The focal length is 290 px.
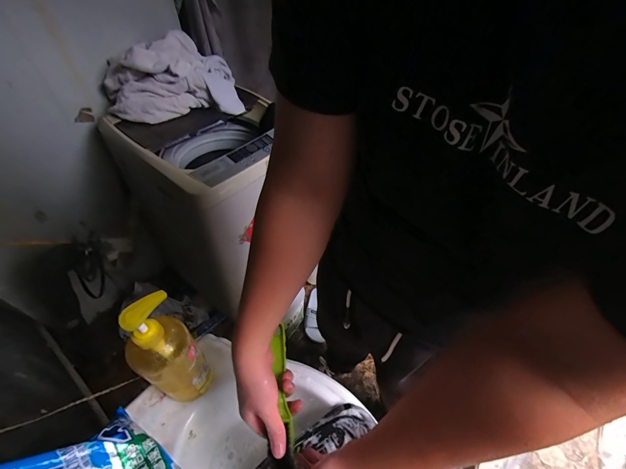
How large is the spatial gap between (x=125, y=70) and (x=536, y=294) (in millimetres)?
1067

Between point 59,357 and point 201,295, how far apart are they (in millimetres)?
531

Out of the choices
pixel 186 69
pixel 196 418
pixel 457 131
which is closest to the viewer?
pixel 457 131

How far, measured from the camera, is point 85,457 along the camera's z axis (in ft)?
1.277

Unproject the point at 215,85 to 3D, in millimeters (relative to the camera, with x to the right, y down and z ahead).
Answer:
(-312, -476, 921)

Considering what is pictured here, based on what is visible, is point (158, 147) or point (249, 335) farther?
point (158, 147)

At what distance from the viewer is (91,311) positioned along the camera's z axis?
124.9 cm

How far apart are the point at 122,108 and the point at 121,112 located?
18 mm

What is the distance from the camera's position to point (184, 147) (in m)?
1.025

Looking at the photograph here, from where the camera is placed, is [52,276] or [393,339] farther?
[52,276]

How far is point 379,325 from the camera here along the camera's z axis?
1.582 feet

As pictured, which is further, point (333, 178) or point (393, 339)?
point (393, 339)

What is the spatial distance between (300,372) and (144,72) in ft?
3.007

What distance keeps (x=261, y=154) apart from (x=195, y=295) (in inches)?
33.53

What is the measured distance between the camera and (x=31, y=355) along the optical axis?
907mm

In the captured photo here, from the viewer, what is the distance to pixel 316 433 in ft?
1.668

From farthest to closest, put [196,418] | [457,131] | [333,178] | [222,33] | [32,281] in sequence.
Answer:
[222,33] → [32,281] → [196,418] → [333,178] → [457,131]

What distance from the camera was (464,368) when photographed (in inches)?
10.77

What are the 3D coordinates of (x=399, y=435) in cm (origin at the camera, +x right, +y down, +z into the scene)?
(9.0, 20.9, 29.9)

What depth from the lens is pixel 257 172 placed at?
847mm

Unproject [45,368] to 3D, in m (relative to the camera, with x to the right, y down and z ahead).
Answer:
(-0.852, 0.427, 0.913)

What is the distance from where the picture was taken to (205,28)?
1.080 metres

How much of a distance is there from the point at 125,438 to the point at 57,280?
2.926ft
